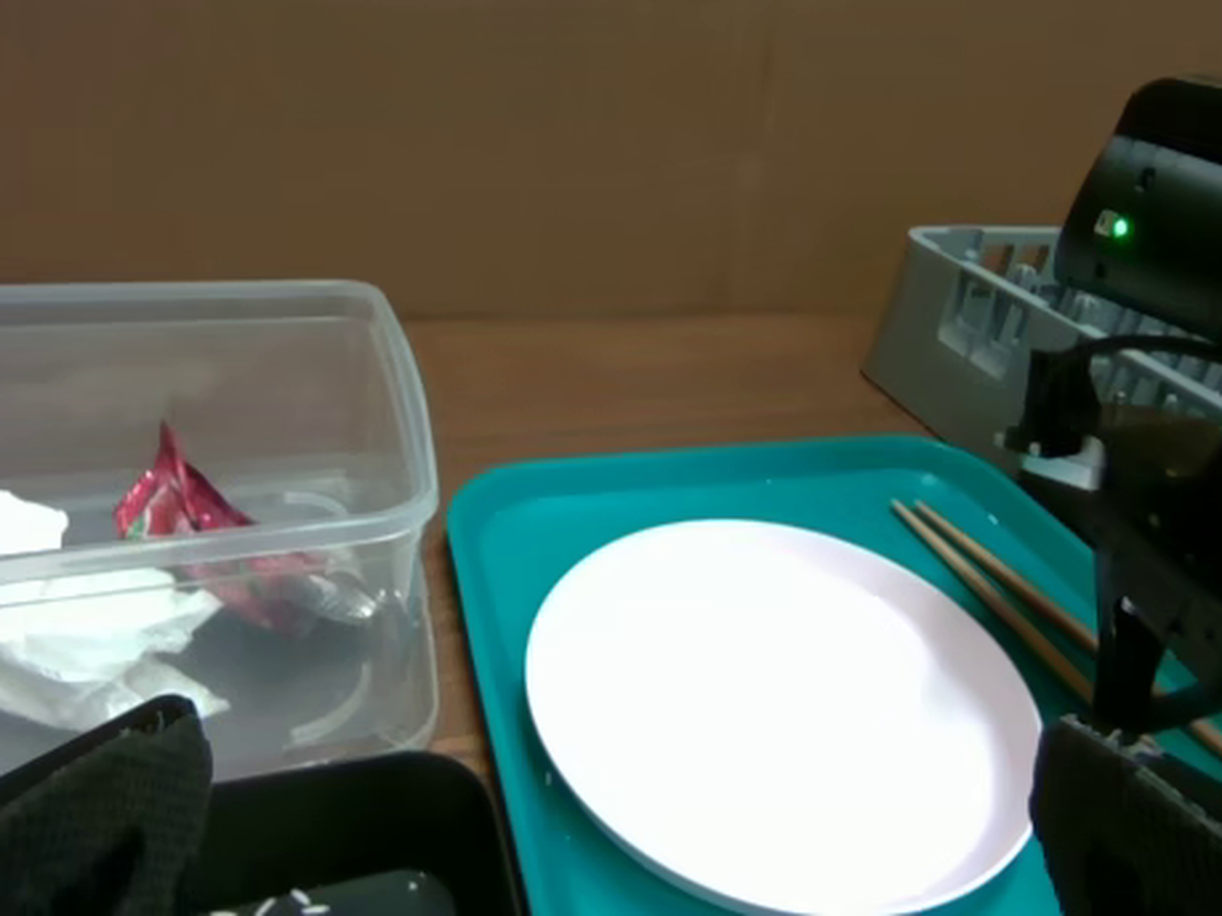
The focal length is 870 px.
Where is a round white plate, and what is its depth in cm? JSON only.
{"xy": [786, 712], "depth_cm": 32.1}
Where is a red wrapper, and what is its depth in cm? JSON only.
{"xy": [177, 504], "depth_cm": 34.9}
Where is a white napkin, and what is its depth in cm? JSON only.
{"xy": [41, 648], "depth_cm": 26.7}
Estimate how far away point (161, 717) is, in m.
0.087
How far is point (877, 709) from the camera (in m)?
0.326
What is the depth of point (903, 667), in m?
0.345
